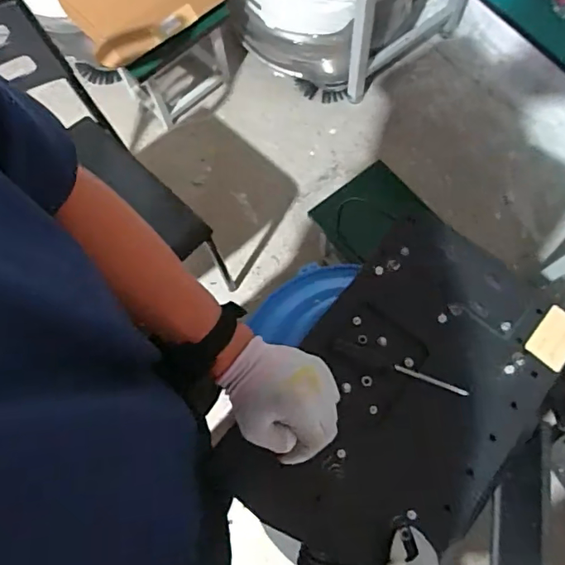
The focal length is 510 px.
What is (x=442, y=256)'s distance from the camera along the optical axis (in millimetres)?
552

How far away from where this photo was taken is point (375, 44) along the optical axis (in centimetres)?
157.0

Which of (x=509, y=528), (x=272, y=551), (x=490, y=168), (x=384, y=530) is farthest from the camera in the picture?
(x=490, y=168)

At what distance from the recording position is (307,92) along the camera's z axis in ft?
5.557

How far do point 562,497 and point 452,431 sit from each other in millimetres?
982

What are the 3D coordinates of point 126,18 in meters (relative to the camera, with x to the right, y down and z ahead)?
(-0.442, -0.747, 1.430)

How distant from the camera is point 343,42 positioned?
1520 millimetres

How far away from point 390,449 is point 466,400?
0.090 meters

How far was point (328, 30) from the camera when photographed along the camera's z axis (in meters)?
1.499

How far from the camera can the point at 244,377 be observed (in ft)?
1.604

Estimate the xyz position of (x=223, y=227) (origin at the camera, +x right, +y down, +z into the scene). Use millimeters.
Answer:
(-181, -171, 1593)

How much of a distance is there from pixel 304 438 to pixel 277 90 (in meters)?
1.468

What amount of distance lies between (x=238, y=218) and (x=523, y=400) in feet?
3.901

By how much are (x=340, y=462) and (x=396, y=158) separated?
4.140 feet

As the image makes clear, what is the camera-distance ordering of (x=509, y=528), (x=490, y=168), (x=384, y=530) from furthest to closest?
1. (x=490, y=168)
2. (x=509, y=528)
3. (x=384, y=530)

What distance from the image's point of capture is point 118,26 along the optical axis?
1441 mm

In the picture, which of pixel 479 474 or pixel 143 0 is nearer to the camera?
pixel 479 474

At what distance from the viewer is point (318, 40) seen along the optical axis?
5.033 feet

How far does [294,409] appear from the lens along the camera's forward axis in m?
0.460

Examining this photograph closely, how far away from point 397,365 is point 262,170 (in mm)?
1189

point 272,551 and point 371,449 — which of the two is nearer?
point 371,449

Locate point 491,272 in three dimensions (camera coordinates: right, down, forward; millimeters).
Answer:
(225, -11, 544)
